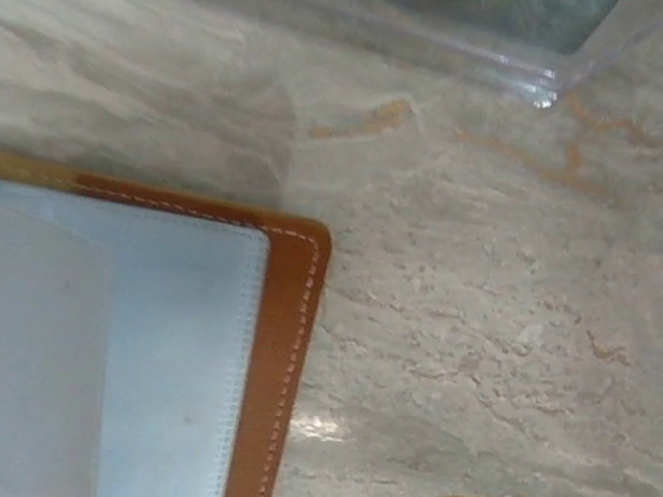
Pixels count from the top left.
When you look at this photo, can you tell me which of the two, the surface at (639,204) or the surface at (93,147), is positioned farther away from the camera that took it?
surface at (639,204)

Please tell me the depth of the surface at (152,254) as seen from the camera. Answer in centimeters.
12.9

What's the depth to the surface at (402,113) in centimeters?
14.7

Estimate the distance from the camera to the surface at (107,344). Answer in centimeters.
13.1

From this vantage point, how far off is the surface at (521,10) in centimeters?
14.7

